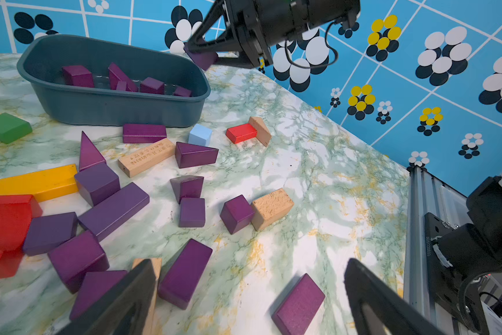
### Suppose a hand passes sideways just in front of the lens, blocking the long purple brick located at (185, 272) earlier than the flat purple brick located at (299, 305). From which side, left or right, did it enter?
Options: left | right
left

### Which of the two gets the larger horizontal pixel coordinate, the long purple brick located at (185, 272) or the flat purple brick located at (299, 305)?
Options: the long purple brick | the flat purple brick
the flat purple brick

